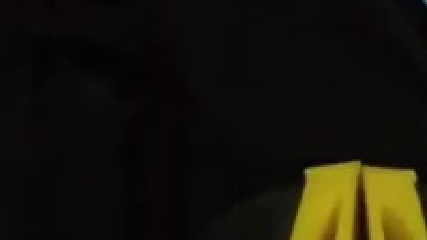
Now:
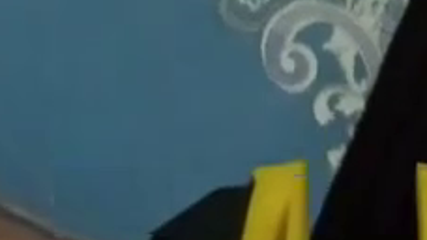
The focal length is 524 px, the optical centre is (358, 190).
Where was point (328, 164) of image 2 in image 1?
out of view
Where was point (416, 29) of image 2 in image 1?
out of view
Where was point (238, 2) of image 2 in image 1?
out of view
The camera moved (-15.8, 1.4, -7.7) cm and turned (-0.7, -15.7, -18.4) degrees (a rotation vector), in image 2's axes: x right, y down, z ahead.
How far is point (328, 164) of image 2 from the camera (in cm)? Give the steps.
Same point in image 1: out of view, so can't triangulate
Estimated depth ~ 27.9 cm
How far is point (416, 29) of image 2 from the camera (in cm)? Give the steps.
Same point in image 1: out of view, so can't triangulate
Estimated depth ~ 30.4 cm
